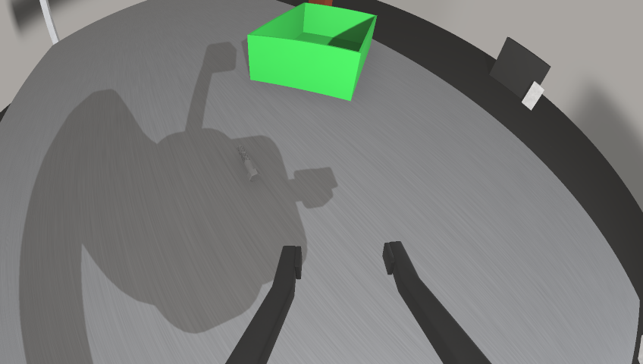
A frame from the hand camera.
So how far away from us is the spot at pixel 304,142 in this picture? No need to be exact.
~23 cm
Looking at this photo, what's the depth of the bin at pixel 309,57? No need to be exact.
~25 cm
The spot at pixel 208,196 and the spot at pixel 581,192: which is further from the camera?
the spot at pixel 581,192
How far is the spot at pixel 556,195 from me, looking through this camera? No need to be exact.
~23 cm
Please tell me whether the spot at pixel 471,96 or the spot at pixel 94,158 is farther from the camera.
the spot at pixel 471,96
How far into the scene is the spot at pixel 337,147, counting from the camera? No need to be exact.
~23 cm
